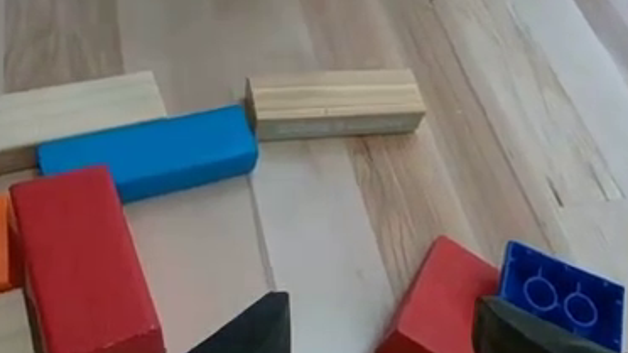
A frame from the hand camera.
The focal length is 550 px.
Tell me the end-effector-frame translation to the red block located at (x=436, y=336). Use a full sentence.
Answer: In the end effector's frame, the offset from the fingertips to the red block located at (x=436, y=336) is 0.9 inches to the right, 1.7 inches down and 2.3 inches forward.
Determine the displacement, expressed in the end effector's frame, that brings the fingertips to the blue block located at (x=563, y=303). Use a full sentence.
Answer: In gripper coordinates, the offset from the fingertips to the blue block located at (x=563, y=303) is 2.9 inches to the right, 1.7 inches down and 3.2 inches forward.
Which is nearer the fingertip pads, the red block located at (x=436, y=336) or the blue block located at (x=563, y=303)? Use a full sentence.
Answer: Between the red block located at (x=436, y=336) and the blue block located at (x=563, y=303), the end effector is closest to the red block.
